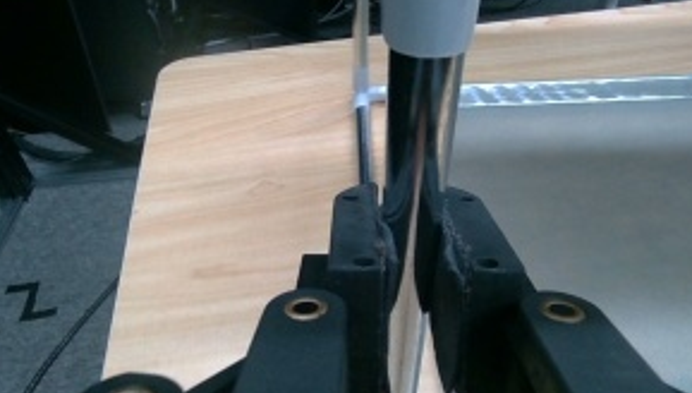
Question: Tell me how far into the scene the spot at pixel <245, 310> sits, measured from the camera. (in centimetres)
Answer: 24.2 cm

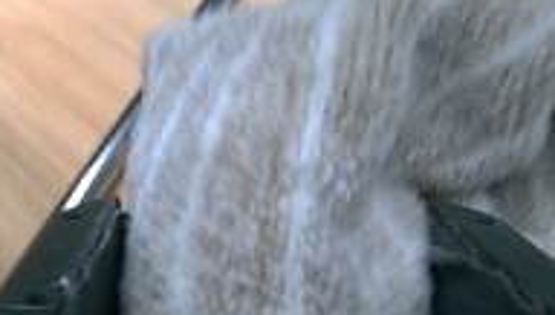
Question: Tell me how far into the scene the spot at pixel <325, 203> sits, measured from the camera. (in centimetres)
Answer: 7.7 cm

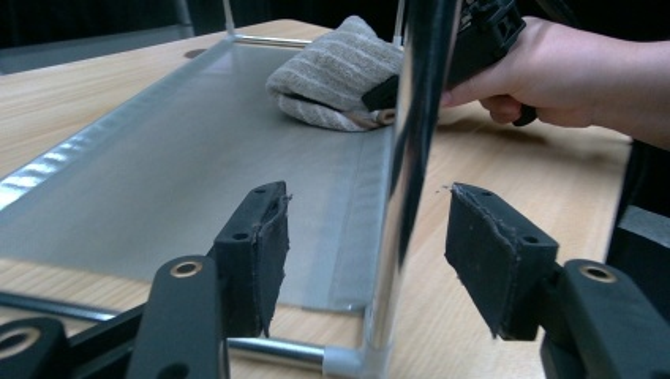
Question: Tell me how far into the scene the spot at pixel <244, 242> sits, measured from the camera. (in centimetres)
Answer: 7.1 cm

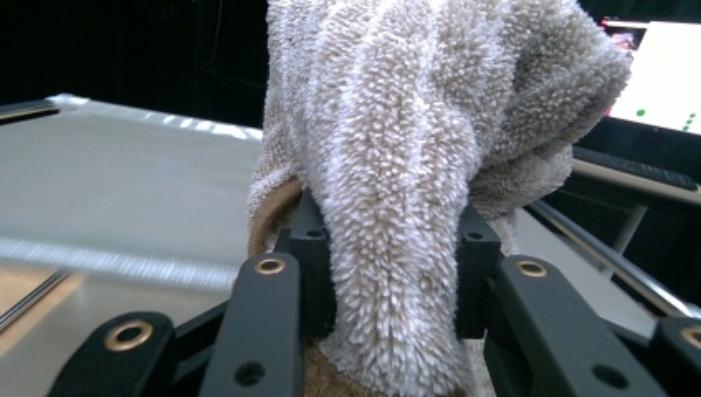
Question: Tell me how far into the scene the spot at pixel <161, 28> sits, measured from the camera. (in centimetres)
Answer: 131.3 cm

